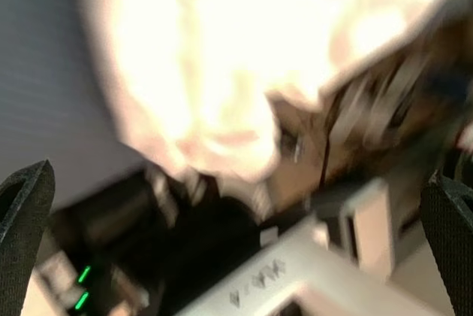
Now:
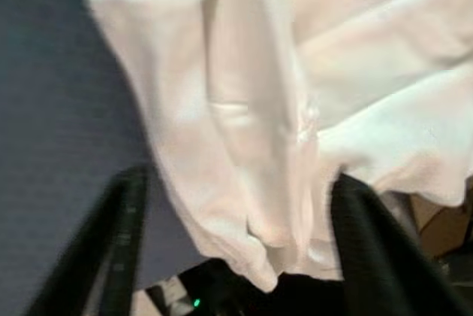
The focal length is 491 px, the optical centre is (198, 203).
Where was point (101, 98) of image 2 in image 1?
out of view
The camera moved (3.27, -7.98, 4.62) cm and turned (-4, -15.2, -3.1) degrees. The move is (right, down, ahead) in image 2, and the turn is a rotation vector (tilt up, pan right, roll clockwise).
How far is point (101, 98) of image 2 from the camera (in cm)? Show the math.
In image 1: out of view, so can't triangulate
Depth ~ 20.0 cm
